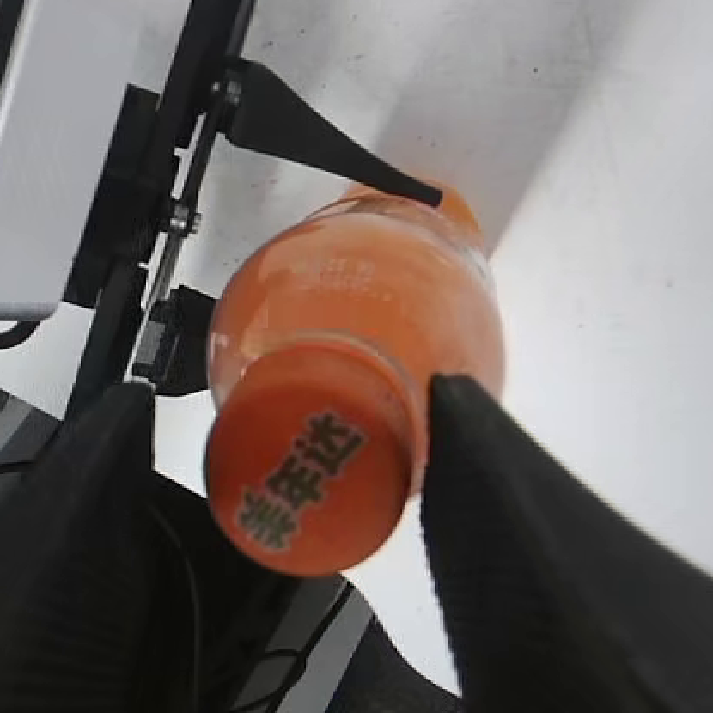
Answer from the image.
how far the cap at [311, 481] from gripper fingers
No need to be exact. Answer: 0.01 m
